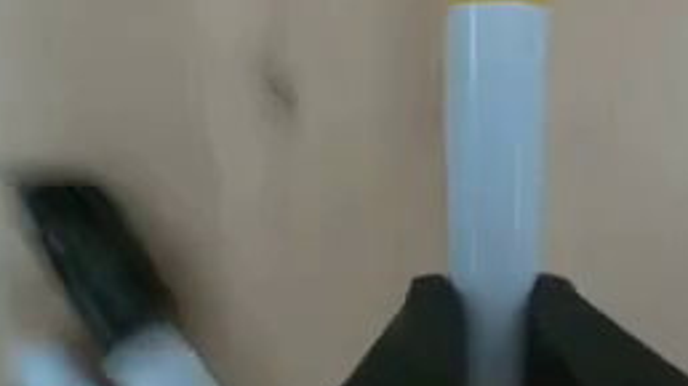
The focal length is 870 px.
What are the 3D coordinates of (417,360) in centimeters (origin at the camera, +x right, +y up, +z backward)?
(0.7, -1.5, -8.0)

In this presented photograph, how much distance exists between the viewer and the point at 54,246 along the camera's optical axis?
0.150 meters

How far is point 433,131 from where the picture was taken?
14.5 centimetres

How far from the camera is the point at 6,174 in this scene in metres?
0.160

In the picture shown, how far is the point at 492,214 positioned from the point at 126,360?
0.073 meters

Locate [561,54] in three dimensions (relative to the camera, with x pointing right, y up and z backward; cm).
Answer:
(3.6, 2.3, -14.1)

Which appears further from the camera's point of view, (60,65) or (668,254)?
(60,65)

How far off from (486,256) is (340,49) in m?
0.062

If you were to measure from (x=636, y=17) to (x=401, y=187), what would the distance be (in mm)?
48

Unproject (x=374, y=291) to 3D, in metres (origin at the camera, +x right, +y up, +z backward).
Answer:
(0.006, -0.016, -0.146)

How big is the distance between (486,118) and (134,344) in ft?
0.248

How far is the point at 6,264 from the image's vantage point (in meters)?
0.159

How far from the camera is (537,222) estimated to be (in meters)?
0.100

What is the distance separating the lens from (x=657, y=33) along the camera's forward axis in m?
0.138

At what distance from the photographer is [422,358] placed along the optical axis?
0.081 meters

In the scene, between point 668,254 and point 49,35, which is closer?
point 668,254

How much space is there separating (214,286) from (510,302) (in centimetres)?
6.7

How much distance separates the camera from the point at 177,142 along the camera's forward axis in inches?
6.05

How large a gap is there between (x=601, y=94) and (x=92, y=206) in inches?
3.45

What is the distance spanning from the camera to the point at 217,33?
0.153 m
